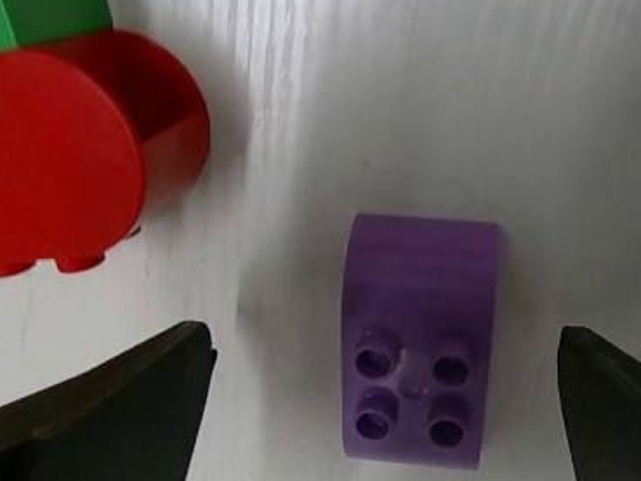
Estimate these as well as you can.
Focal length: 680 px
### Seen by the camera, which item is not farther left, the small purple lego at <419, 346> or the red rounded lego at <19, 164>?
the small purple lego

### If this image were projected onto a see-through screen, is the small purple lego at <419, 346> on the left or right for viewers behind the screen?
left

